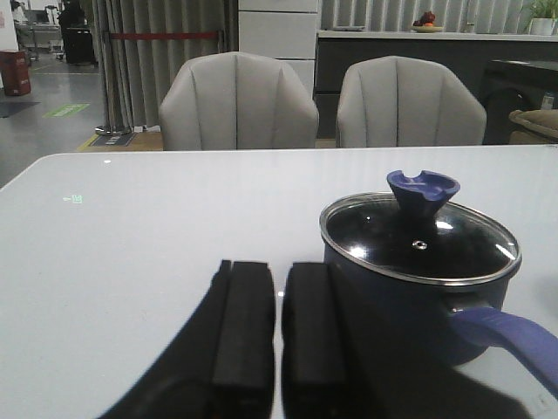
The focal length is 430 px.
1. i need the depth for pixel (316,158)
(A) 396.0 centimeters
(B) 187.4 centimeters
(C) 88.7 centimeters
C
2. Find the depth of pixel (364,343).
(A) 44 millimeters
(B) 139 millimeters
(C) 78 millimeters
C
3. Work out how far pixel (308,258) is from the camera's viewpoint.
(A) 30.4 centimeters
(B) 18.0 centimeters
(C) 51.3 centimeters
C
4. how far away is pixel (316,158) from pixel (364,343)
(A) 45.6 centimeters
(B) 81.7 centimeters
B
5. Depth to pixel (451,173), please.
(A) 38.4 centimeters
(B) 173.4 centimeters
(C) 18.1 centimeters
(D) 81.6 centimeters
D
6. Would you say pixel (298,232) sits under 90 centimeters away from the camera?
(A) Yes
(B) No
A
